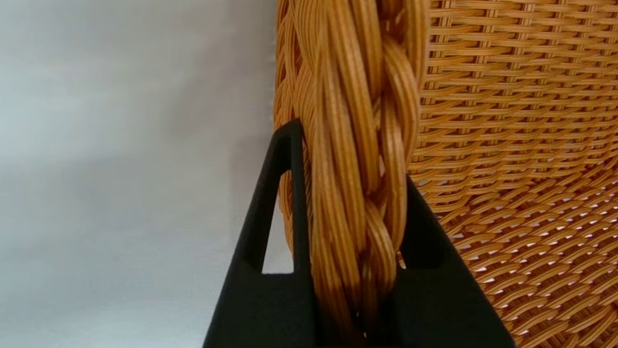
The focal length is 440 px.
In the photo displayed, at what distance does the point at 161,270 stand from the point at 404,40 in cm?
13.6

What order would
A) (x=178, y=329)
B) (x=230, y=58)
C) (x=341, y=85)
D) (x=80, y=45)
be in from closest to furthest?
(x=341, y=85), (x=80, y=45), (x=230, y=58), (x=178, y=329)

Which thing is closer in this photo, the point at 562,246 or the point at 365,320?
the point at 365,320

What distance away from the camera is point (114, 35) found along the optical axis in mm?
128

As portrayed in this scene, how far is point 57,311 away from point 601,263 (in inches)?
8.66

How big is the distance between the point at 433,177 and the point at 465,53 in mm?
52

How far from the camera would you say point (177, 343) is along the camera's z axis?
189mm

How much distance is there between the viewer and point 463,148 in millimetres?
192

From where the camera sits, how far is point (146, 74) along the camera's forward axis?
0.450 ft

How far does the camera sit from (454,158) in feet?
0.63

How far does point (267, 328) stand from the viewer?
71 mm

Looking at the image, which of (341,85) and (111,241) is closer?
(341,85)

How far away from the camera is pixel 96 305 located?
0.16 m

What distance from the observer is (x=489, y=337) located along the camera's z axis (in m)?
0.07

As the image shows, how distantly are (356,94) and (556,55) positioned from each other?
0.530 feet

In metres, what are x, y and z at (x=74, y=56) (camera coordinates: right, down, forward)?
(-0.069, -0.034, 0.125)

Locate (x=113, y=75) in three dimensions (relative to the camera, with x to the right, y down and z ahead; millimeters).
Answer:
(-60, -30, 132)

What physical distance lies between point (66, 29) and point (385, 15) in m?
0.10

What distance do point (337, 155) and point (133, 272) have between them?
12.3 centimetres

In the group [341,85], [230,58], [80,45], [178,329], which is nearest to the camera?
[341,85]

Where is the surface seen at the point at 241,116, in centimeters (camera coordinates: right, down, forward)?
(-2.5, -2.1, 15.9)

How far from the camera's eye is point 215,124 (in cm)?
15.5
